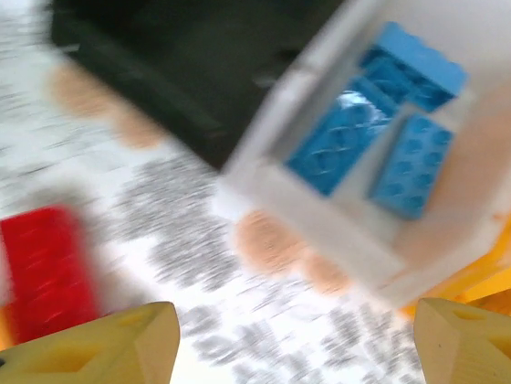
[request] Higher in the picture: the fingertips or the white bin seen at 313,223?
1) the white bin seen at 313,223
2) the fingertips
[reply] 1
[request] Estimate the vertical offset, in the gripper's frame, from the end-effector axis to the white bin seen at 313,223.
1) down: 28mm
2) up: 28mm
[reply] 1
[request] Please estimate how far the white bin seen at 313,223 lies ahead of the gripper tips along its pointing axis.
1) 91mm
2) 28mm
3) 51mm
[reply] 1
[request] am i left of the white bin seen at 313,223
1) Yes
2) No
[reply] 1
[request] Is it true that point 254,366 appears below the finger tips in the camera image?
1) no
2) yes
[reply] 2
